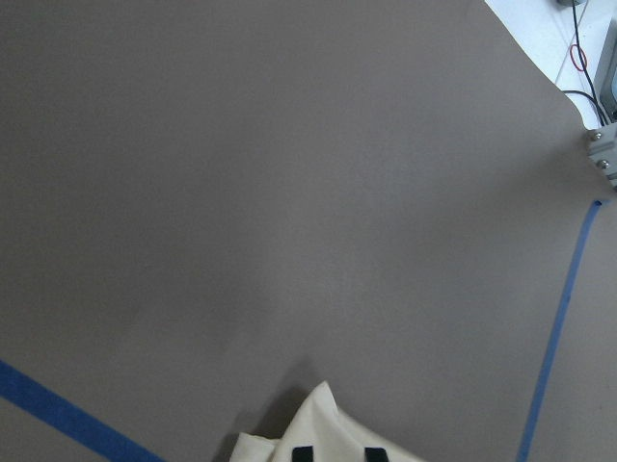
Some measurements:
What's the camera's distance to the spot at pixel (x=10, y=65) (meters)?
About 0.186 m from the camera.

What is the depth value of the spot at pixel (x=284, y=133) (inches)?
I'd say 9.8 in.

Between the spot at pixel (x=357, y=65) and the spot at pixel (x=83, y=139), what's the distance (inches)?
Just about 6.7 in.

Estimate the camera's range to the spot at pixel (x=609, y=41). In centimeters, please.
The camera is 71.7 cm from the spot at pixel (x=609, y=41).

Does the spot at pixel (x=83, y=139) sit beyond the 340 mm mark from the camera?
No.

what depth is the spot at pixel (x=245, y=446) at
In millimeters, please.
It's 196 mm away.

